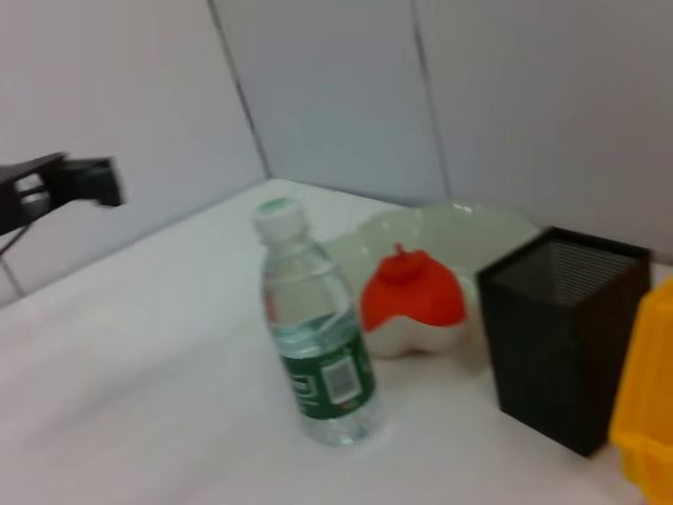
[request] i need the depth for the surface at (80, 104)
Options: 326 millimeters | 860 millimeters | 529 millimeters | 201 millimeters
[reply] 860 millimeters
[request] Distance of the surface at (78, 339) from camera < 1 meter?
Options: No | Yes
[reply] Yes
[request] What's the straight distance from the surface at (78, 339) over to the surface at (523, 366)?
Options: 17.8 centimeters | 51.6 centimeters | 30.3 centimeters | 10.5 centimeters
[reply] 51.6 centimeters
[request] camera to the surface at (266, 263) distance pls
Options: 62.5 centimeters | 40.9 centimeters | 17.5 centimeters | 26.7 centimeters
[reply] 40.9 centimeters
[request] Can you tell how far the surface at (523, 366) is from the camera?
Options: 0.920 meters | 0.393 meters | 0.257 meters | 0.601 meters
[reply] 0.393 meters
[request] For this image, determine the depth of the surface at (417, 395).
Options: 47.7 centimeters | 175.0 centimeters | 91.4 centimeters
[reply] 47.7 centimeters
